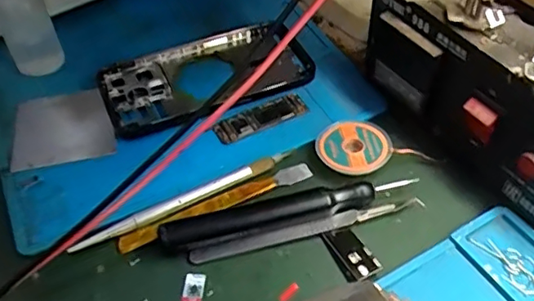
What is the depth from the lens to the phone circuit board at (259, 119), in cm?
36.4
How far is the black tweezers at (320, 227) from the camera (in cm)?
30.9
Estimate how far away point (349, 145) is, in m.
0.338
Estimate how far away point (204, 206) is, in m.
0.321
